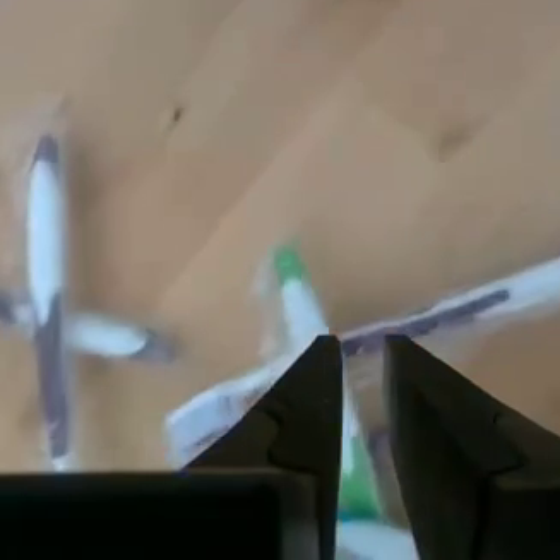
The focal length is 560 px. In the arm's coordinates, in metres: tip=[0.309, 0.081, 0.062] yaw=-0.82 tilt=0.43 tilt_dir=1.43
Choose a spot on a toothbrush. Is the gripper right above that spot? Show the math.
Toothbrush: at (101, 336)
Where the gripper would land: (399, 312)
Offset right in the image ≈ -0.109 m
Offset up in the image ≈ -0.012 m
Image right, in the arm's axes = (cos(yaw), sin(yaw)) = (cos(-0.82), sin(-0.82)) = (0.682, -0.731)
Image up, in the arm's axes = (-sin(yaw), cos(yaw)) = (0.731, 0.682)
Move = offset right × image right + offset up × image up = -0.109 × (0.682, -0.731) + (-0.012) × (0.731, 0.682) = (-0.083, 0.071) m
Goal = tip + move = (0.309, 0.081) + (-0.083, 0.071) = (0.226, 0.152) m
Distance to move = √((-0.083)² + 0.071²) = 0.109 m
Lined up (within 0.02 m)? 0.109 ≥ 0.02, so no
